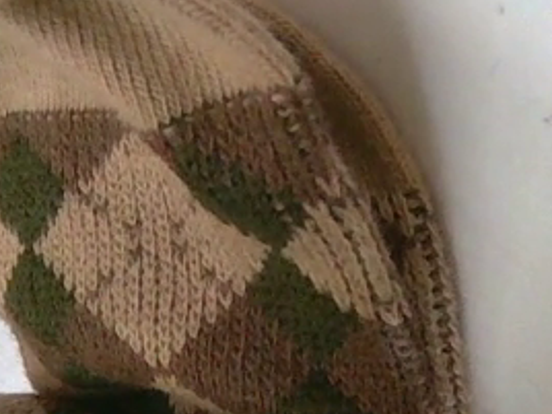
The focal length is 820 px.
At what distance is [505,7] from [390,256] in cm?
2.7

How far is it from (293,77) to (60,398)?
0.065 metres

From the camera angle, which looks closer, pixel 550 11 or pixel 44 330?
pixel 550 11

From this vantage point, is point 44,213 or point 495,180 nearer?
point 495,180

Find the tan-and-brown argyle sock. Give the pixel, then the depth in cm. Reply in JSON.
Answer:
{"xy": [143, 235], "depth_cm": 9.6}

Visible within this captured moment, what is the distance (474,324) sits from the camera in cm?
8.6

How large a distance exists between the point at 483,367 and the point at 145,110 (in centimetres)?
4.5

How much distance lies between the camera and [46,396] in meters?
0.118

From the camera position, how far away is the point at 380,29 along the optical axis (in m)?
0.082

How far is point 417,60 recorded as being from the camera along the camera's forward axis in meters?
0.080

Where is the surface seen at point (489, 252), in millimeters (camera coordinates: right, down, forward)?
(21, 5, 82)

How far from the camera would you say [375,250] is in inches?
3.21

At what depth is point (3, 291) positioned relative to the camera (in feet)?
0.368

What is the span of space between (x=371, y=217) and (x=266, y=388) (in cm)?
2.5

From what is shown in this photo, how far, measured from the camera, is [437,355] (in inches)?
3.41

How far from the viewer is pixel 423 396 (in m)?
0.086

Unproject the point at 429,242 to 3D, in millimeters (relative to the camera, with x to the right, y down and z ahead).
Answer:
(16, 4, 84)
